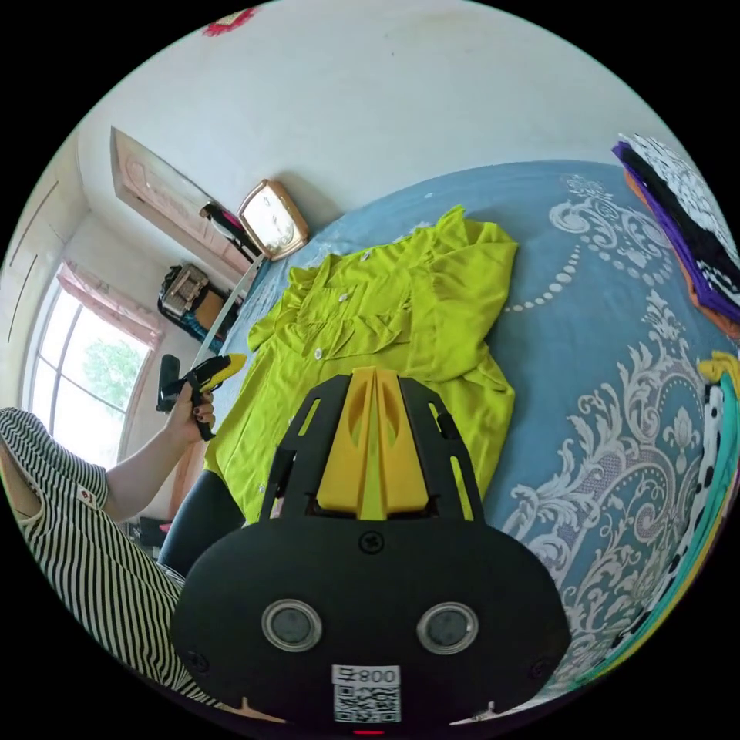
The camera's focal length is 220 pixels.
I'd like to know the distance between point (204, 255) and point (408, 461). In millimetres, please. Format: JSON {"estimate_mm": 2492}
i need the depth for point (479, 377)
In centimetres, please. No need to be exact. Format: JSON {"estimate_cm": 20}
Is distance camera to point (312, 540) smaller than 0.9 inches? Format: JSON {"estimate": false}
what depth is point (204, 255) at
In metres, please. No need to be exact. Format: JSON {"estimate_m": 1.52}
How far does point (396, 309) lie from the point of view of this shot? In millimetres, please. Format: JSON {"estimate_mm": 327}
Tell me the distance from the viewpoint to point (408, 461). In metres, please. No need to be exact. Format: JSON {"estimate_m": 0.07}
